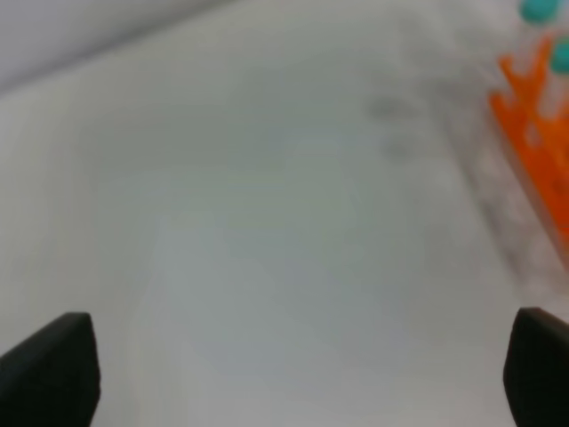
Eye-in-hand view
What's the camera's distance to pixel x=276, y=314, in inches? That's 12.8 in.
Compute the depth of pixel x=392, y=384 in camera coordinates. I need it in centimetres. Roughly 30.2 cm.
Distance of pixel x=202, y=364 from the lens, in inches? The camera is 12.5 in from pixel x=202, y=364.
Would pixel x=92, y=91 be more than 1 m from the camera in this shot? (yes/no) no
